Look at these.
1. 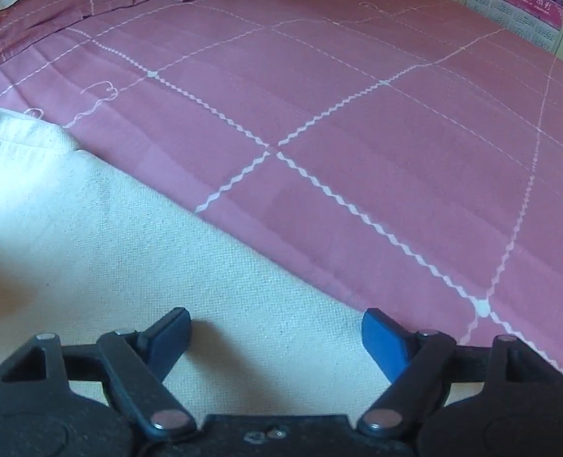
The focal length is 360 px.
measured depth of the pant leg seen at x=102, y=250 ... 16.2 centimetres.
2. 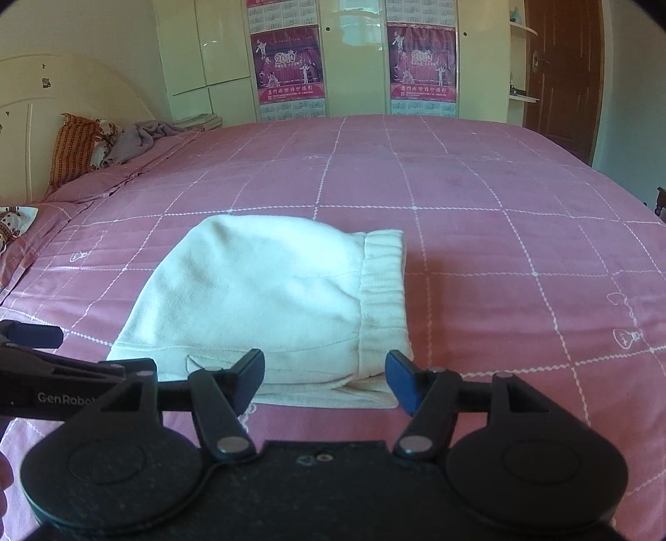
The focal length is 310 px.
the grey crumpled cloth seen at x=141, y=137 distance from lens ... 100.3 centimetres.
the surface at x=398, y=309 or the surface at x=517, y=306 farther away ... The surface at x=517, y=306.
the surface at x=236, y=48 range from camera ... 132.7 centimetres.
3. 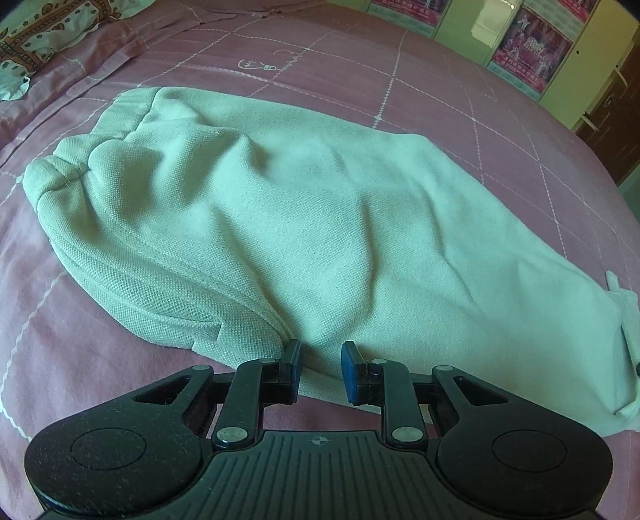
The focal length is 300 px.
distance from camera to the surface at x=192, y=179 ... 17.9 centimetres.
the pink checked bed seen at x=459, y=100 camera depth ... 43.3 centimetres.
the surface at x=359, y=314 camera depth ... 16.4 centimetres.
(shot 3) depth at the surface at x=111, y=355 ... 12.7 centimetres.
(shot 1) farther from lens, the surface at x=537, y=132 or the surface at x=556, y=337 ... The surface at x=537, y=132.
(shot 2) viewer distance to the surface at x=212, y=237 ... 36.8 centimetres.
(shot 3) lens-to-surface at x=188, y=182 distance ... 17.8 centimetres.
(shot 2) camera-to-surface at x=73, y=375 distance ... 9.6 centimetres.
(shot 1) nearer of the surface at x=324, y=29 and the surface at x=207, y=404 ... The surface at x=207, y=404.
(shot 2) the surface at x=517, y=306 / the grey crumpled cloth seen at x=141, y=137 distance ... 135.3 centimetres.
